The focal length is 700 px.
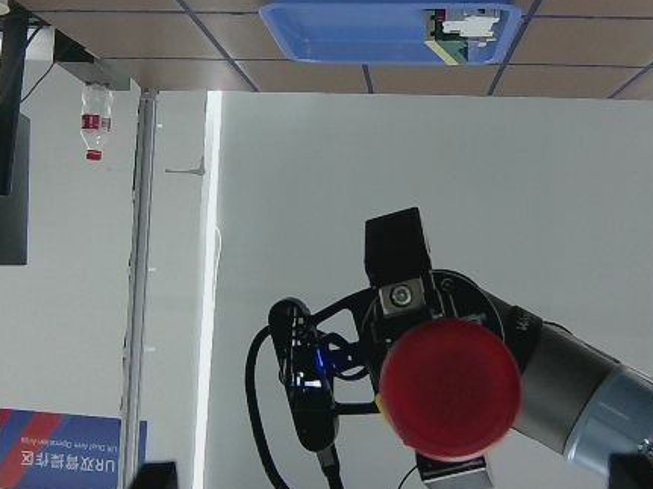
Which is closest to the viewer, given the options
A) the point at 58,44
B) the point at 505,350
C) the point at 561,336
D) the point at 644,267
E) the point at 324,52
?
the point at 505,350

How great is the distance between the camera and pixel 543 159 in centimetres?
240.7

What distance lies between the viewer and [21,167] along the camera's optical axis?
4.747 feet

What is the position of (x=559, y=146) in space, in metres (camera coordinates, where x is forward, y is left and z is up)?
(2.400, -0.802, 0.339)

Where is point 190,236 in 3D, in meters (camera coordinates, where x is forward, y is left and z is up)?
(2.589, 0.499, 0.028)

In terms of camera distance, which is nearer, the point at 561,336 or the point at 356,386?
the point at 356,386

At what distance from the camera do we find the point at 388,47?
1081 mm

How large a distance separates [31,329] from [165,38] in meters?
1.836

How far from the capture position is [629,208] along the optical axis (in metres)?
2.368

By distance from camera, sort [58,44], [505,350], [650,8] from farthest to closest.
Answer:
[58,44] → [650,8] → [505,350]

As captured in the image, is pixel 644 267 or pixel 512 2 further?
pixel 644 267

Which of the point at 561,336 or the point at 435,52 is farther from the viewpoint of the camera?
the point at 435,52

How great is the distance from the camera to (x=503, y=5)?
0.843 metres

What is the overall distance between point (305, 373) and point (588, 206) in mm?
2192

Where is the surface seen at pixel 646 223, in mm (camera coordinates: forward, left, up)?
(2360, -1079, 72)

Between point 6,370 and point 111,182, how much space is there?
0.797m

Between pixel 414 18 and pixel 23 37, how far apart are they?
687 millimetres

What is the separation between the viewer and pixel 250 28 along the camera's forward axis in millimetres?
1053

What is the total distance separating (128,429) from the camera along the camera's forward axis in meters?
1.432

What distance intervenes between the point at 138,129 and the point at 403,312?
1.240 metres

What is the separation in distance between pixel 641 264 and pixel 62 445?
2.144 m

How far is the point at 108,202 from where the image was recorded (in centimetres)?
259.3

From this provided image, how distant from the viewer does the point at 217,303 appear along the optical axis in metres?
2.573
